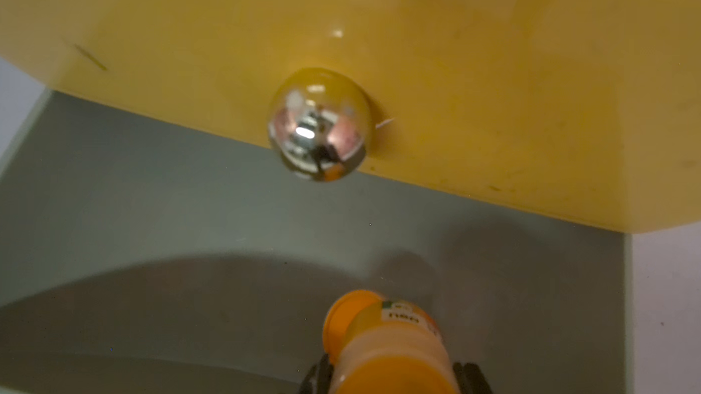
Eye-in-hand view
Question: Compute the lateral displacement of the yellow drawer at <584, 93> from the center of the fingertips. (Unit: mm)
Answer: Something like 33 mm to the right.

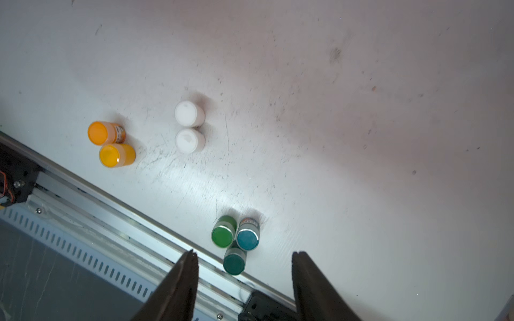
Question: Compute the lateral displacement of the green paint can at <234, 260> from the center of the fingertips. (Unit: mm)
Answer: Something like 21 mm to the left.

